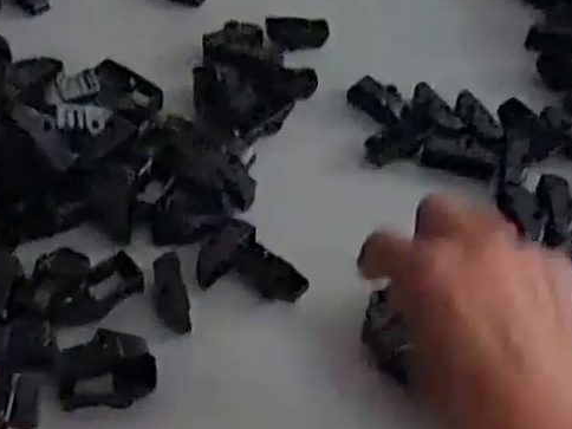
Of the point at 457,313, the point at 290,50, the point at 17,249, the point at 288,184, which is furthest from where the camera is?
the point at 290,50

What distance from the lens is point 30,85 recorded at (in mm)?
463

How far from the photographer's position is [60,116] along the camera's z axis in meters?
0.454

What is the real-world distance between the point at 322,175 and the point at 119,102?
142 mm

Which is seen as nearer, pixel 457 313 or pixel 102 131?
pixel 457 313

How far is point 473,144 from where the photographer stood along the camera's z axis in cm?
48.8

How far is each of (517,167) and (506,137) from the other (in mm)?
23

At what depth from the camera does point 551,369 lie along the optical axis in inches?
10.92

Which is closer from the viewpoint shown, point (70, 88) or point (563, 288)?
point (563, 288)

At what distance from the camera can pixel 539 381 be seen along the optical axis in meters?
0.277

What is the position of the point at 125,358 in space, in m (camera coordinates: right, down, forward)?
(-0.083, 0.074, 0.382)

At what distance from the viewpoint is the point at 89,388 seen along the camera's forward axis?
14.68 inches

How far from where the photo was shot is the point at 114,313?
0.406 meters

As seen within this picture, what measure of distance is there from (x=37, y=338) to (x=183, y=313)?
7.8 centimetres

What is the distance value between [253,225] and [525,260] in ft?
0.596

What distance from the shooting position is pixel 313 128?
49.3 centimetres

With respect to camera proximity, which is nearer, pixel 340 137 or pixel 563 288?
pixel 563 288

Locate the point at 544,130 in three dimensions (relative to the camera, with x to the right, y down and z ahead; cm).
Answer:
(16.8, -5.5, 49.7)

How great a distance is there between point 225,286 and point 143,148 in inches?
4.29

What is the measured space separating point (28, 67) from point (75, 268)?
5.71 inches

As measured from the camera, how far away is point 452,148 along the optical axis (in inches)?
19.18

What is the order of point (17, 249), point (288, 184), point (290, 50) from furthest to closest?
point (290, 50) > point (288, 184) > point (17, 249)

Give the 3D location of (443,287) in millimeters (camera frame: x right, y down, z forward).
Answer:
(64, 30, 305)
